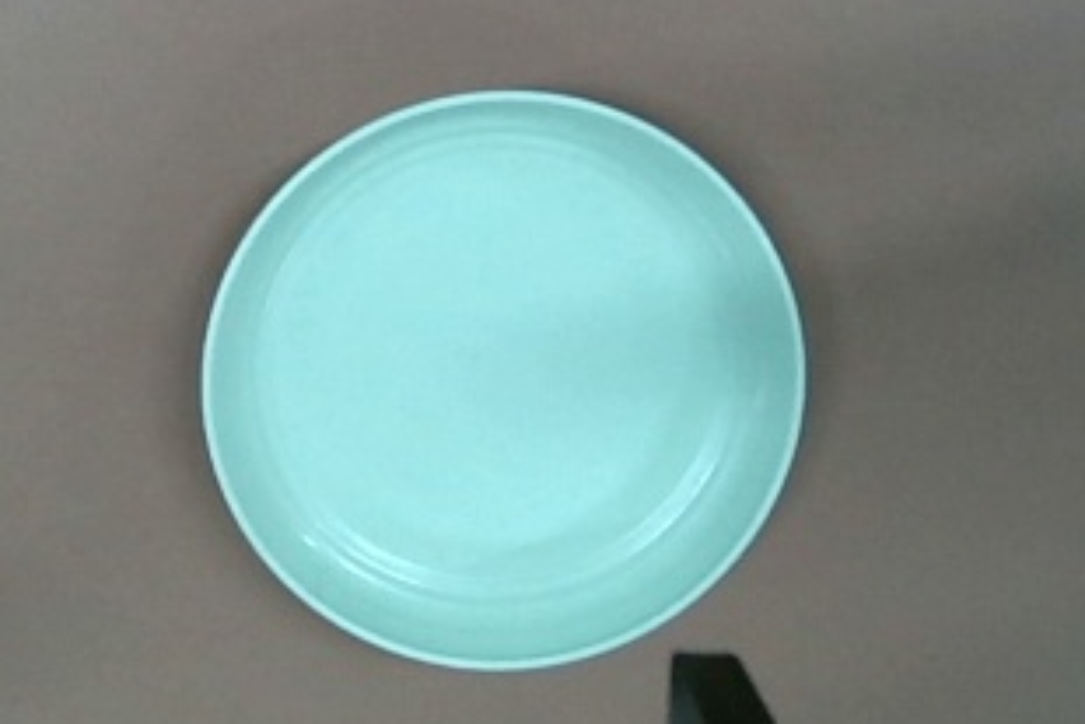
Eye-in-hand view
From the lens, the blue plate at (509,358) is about 463 millimetres away.
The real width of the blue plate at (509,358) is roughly 198 millimetres.
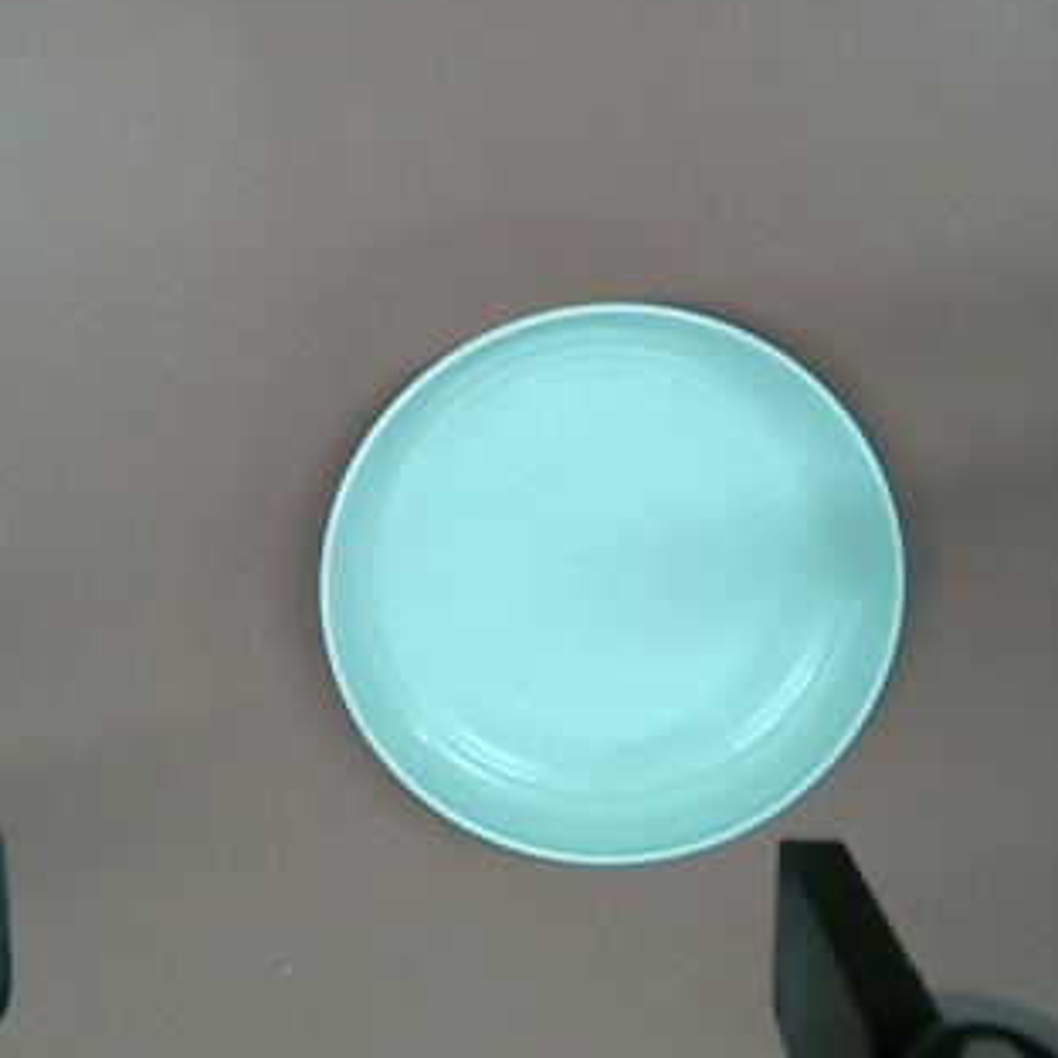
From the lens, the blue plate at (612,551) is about 462 millimetres away.
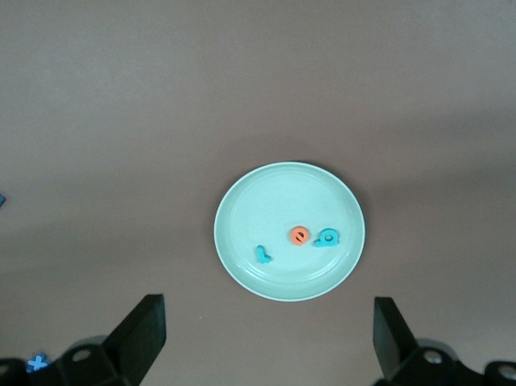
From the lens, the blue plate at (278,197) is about 472 millimetres away.
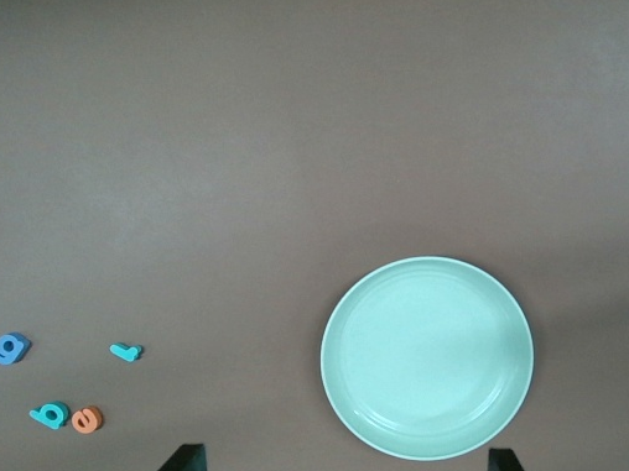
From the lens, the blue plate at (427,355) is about 464 millimetres away.
